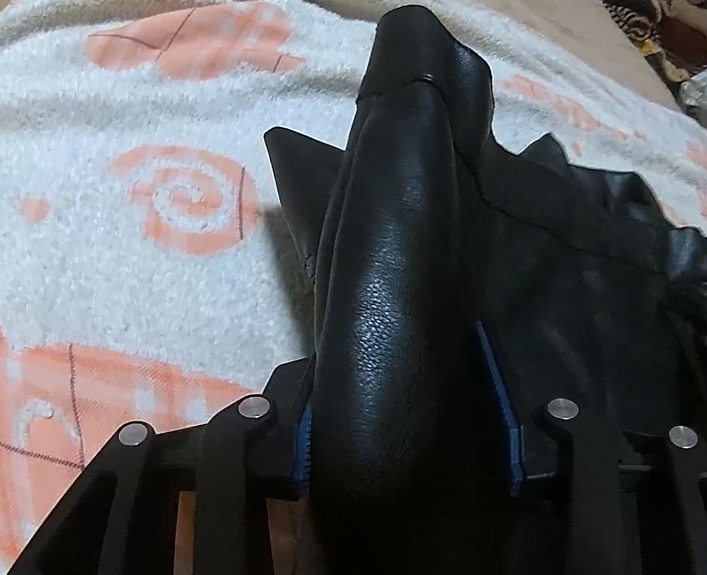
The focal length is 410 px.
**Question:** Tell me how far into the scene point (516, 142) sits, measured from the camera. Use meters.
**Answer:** 0.282

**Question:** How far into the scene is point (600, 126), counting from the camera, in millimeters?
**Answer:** 344

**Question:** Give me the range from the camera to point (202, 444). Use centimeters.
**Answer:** 7.1

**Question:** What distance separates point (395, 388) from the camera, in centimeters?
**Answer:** 8.4

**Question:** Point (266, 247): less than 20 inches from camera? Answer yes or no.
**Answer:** Yes

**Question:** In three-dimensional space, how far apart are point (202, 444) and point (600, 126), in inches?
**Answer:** 17.2

